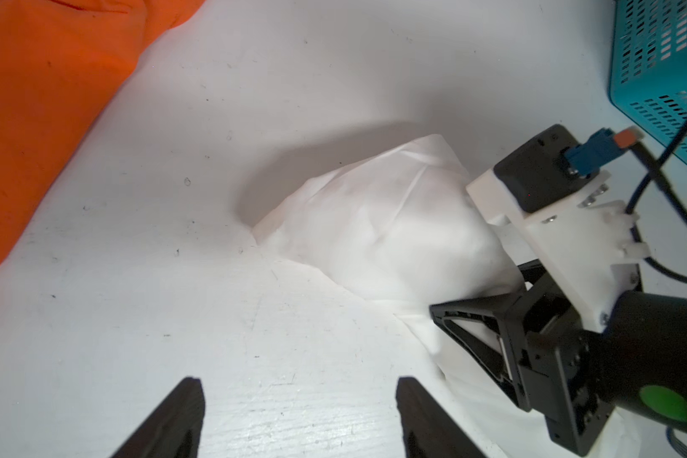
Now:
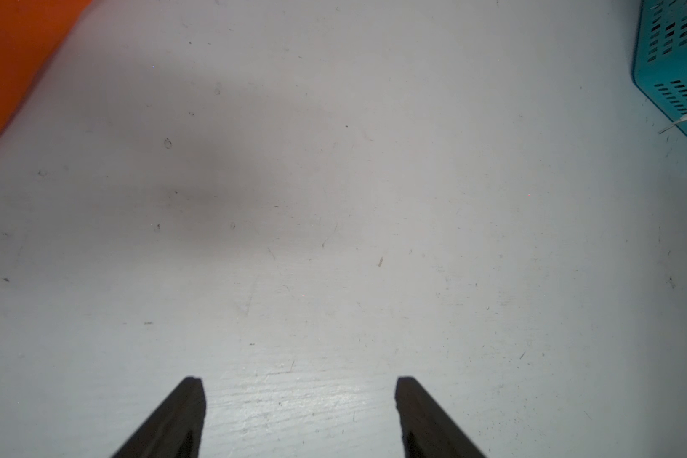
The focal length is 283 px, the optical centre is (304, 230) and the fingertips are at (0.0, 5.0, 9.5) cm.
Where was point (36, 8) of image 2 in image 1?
[90, 81]
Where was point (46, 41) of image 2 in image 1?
[95, 105]
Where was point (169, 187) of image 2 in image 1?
[187, 218]
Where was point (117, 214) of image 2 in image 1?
[144, 241]
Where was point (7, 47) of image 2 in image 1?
[67, 112]
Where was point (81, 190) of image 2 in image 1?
[116, 221]
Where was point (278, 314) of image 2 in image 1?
[280, 330]
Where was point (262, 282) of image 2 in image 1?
[266, 300]
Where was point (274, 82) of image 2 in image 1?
[277, 128]
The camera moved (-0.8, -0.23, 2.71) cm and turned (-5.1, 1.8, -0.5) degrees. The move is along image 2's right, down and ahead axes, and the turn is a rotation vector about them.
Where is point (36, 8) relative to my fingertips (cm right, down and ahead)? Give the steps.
Same point in image 1: (90, 81)
Lens distortion: small
With the camera's turn undone = (90, 81) rotated by (5.1, -1.8, 0.5) degrees = (65, 41)
Parallax in y = 41 − 8 = 33 px
Pixels from centre = 41 − 230 = -189 px
Depth = (focal length × move down − pixels from centre × move ahead) ÷ parallax = (283 × (-0.23) − (-189) × 2.71) ÷ 33 = (-65.09 − (-512.19)) ÷ 33 = 447.1 ÷ 33 = 13.5 cm
Right of the camera ≈ -12.8 cm
Down from the camera ≈ -10.0 cm
Offset = (right, down, depth) − fingertips = (-12.8, -10.0, 13.5) − (0.0, 5.0, 9.5) = (-12.8, -15.0, 4.0) cm
Between the fingers? no
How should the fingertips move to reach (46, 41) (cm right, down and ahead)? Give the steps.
Same point in image 1: (95, 105)
Lens distortion: small
With the camera's turn undone = (95, 105) rotated by (5.1, -1.8, 0.5) degrees = (72, 68)
Parallax in y = 68 − 41 = 27 px
Pixels from centre = 68 − 230 = -162 px
Depth = (focal length × move down − pixels from centre × move ahead) ÷ parallax = (283 × (-0.23) − (-162) × 2.71) ÷ 27 = (-65.09 − (-439.02)) ÷ 27 = 373.93 ÷ 27 = 13.8 cm
Right of the camera ≈ -12.6 cm
Down from the camera ≈ -8.6 cm
Offset = (right, down, depth) − fingertips = (-12.6, -8.6, 13.8) − (0.0, 5.0, 9.5) = (-12.6, -13.6, 4.3) cm
Between the fingers? no
